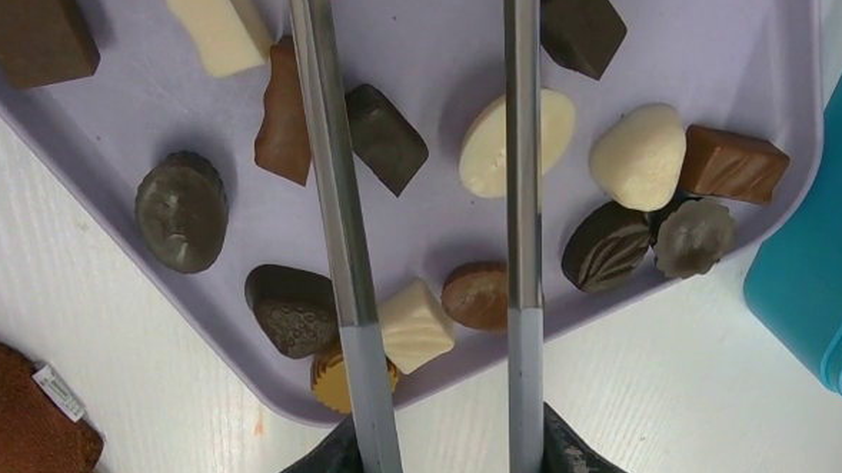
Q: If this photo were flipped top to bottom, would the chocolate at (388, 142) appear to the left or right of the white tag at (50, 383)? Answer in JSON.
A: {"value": "right"}
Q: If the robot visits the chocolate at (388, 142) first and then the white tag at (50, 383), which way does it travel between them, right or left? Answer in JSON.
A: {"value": "left"}
